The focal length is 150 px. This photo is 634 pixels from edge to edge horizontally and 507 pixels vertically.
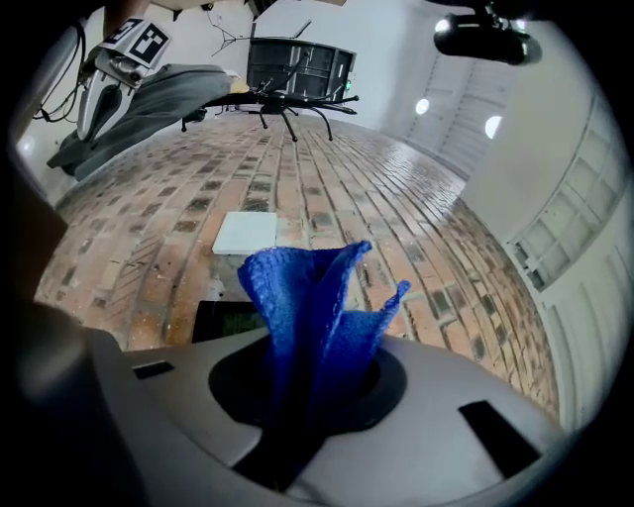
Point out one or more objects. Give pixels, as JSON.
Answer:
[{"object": "cloth", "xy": [309, 298]}]

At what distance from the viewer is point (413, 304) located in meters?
0.193

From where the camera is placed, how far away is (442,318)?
18.3cm

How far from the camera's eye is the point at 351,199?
35.1cm

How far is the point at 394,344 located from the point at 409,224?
34.3 cm

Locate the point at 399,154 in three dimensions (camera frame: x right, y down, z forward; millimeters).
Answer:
(719, -817, 1075)

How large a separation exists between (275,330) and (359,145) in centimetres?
119.3

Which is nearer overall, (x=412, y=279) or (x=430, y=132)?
(x=412, y=279)

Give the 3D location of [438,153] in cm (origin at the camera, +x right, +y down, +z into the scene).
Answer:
(312.7, -244.8, 282.6)

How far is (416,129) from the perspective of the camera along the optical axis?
10.364 feet

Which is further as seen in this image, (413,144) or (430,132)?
(413,144)

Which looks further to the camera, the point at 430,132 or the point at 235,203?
the point at 430,132

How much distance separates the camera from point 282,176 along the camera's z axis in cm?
37.4

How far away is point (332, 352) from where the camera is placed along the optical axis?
0.067 meters

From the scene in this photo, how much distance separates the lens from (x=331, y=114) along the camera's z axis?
10.502ft

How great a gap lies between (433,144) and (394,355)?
5.017 meters

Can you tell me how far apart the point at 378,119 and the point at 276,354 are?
17.363 ft

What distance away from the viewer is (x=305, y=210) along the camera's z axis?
11.43 inches
